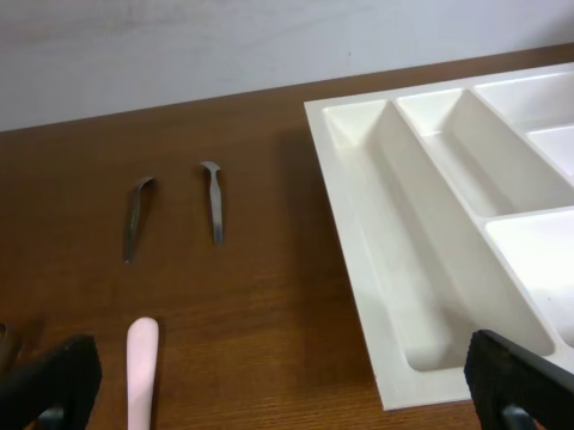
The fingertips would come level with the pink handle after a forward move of 14 cm.
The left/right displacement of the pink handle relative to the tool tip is 10 cm to the left.
